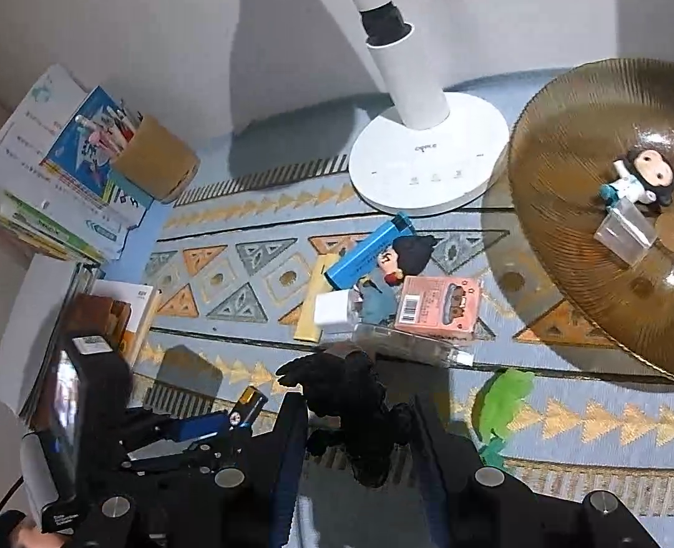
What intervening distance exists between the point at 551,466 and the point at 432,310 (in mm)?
132

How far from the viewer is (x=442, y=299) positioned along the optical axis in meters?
0.257

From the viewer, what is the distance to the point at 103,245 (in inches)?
21.63

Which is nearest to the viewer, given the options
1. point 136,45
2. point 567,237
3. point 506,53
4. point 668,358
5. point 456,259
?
point 668,358

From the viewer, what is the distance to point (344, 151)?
414 millimetres

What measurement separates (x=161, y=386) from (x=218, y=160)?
0.340 meters

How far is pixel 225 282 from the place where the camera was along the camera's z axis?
0.404 meters

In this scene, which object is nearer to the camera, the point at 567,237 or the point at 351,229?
the point at 567,237

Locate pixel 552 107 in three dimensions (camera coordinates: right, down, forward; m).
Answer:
(0.162, -0.131, 0.242)

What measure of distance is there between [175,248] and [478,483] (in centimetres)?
49.3

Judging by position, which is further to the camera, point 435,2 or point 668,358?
point 435,2

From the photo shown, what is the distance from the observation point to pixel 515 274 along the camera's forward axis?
0.853 ft

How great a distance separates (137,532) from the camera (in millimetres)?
58

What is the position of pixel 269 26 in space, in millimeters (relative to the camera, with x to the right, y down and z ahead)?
(-77, -278, 363)

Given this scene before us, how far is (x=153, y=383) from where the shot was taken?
0.388 m

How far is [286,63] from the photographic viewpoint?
411 mm

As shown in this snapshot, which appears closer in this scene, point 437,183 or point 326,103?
point 437,183

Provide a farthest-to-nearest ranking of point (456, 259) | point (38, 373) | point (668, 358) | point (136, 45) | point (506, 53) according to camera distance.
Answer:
1. point (38, 373)
2. point (136, 45)
3. point (506, 53)
4. point (456, 259)
5. point (668, 358)

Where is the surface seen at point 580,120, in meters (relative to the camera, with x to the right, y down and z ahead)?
(0.195, -0.130, 0.251)

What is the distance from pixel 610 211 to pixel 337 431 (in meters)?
0.233

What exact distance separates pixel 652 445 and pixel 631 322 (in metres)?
0.084

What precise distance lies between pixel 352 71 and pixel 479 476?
0.432 m

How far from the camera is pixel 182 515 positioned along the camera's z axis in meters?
0.061
